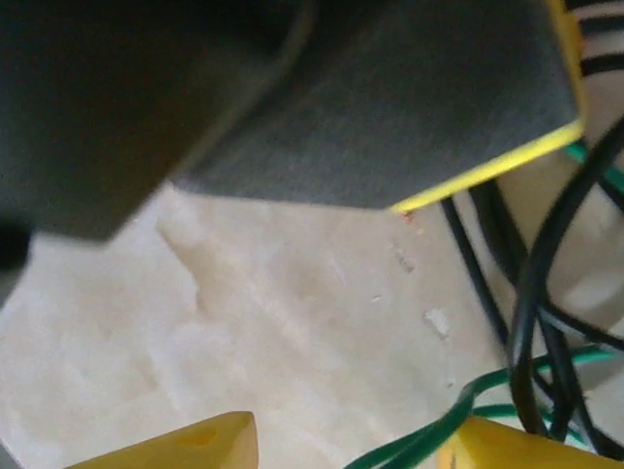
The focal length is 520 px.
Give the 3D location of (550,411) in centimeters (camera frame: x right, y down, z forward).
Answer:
(5.3, 3.9, 11.0)

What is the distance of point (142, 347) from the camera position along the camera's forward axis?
138mm

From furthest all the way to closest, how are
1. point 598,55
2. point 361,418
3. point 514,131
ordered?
point 361,418
point 598,55
point 514,131

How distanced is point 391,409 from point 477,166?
0.07 metres

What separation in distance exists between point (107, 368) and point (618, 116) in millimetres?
138

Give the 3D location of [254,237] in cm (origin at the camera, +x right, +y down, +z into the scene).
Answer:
(-1.4, 0.1, 12.7)

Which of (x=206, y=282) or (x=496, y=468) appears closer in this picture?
(x=496, y=468)

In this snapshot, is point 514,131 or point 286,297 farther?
point 286,297

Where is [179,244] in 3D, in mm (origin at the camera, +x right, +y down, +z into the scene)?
(-33, 3, 133)

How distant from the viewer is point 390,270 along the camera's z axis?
0.12 m

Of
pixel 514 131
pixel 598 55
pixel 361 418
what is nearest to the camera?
pixel 514 131

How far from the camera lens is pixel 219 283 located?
13.1 centimetres

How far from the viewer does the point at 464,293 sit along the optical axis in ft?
0.38

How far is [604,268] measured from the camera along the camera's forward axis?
10.5 cm

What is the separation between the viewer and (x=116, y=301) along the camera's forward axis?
13.9 centimetres

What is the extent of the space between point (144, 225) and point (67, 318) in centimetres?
3.6

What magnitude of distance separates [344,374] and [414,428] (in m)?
0.02

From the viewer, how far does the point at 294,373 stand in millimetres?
127

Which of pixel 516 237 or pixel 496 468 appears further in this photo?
pixel 516 237

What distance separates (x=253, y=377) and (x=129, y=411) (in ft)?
0.12

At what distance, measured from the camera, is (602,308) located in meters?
0.11

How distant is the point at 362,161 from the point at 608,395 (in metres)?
0.09

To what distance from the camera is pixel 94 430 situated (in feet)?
0.48
